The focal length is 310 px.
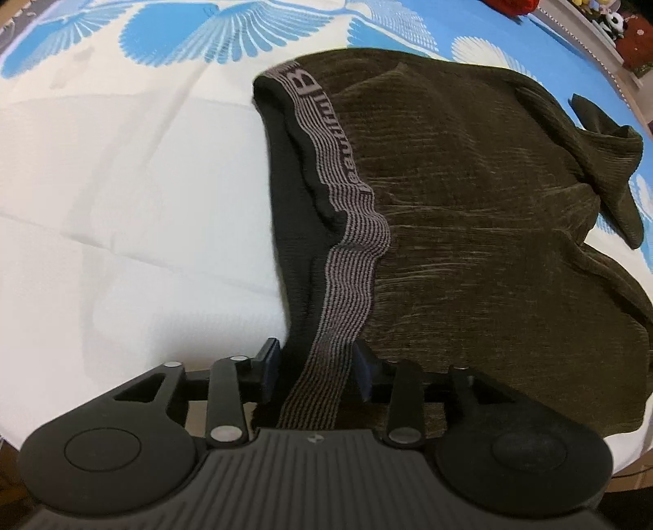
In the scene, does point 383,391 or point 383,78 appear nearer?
point 383,391

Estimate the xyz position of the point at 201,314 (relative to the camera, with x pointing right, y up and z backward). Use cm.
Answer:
(-7.5, -2.8, -18.5)

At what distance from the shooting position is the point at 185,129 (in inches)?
8.30

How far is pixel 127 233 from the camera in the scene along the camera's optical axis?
0.608 feet

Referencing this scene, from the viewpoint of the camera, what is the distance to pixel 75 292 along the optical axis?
6.62 inches

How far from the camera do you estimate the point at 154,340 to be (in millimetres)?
174

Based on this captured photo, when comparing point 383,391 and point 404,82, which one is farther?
point 404,82

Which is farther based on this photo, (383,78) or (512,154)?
(512,154)

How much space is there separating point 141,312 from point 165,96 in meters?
0.191

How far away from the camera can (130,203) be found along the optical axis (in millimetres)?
190

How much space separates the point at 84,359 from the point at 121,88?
0.816 ft

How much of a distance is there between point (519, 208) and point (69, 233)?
0.388 metres

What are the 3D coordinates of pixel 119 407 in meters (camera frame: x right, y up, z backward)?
(-0.052, -0.035, -0.060)

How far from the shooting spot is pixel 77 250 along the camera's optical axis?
6.86 inches

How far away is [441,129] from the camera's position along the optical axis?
225 millimetres

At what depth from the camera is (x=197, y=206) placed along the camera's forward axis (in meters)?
0.199

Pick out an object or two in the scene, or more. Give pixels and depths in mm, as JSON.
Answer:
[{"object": "bed sheet", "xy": [122, 183], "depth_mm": 192}]

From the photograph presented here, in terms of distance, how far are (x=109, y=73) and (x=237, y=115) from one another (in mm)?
174
